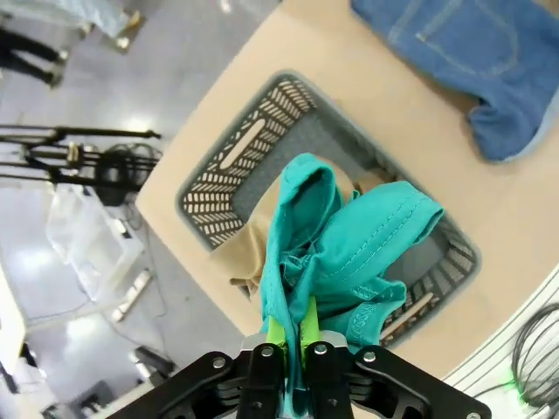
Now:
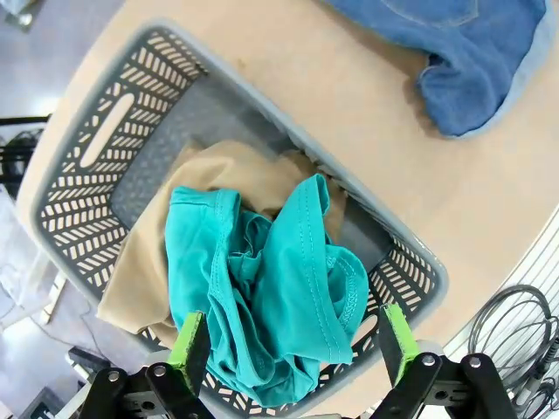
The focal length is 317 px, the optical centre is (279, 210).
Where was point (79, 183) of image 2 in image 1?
[215, 180]
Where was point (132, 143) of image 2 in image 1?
[256, 156]
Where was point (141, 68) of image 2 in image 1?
[272, 102]
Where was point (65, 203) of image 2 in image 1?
[201, 194]
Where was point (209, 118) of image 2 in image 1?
[315, 141]
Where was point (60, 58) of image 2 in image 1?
[157, 80]
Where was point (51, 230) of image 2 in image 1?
[189, 211]
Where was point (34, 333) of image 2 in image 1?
[102, 329]
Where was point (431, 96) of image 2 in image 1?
[478, 129]
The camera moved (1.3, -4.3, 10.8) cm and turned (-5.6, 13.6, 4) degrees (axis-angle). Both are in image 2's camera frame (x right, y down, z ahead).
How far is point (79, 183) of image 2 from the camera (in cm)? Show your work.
In image 1: (215, 180)
Lens distortion: too large to triangulate
Estimated depth ≈ 27.0 cm
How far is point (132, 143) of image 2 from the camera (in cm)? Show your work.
In image 1: (256, 156)
Lens distortion: too large to triangulate
Estimated depth ≈ 30.6 cm
